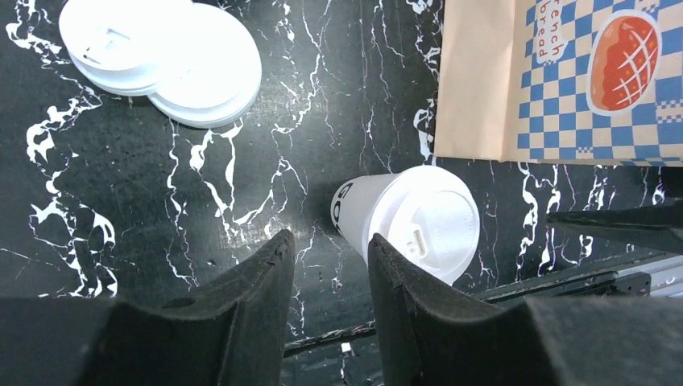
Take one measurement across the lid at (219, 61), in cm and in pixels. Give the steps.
Actual size ≈ 8.5 cm
Edges: (188, 125), (239, 22)
Apparent size = √((239 − 188)² + (125 − 22)²) = 115 px
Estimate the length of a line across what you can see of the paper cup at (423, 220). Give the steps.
Actual size ≈ 12.5 cm
Edges: (334, 197), (479, 235)
Apparent size = √((479 − 334)² + (235 − 197)²) = 150 px
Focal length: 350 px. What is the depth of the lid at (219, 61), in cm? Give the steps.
Depth = focal length × actual size / apparent size = 350 × 8.5 / 115 = 25.9 cm
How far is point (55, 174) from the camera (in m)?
0.25
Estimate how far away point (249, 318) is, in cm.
7.1
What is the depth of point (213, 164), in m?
0.29
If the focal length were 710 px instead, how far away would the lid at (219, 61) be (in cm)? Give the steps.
Depth = focal length × actual size / apparent size = 710 × 8.5 / 115 = 52.5 cm
